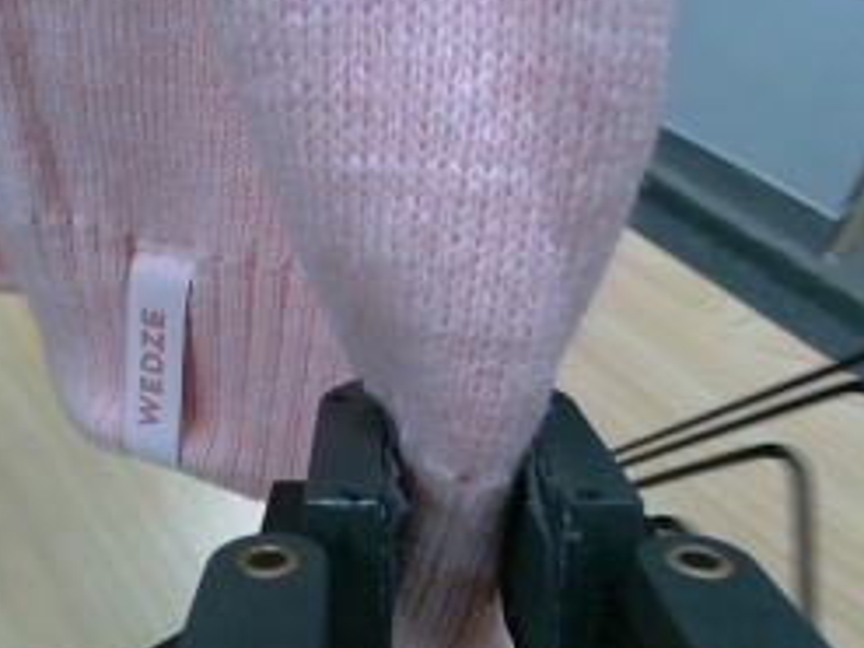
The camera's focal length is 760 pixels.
[request] Can you estimate how wide the white label actually is (centimeters)? A rough figure will do. Number only.
[reply] 1
[request] What is the distance between the camera and the white label (centimeters)? A rough figure will do. Number only.
[reply] 15
[request] Compute the norm of the vector from the knit near (449,551) to the white label near (159,355). Give it in centimeters. A rough figure will do. Number only.
[reply] 8
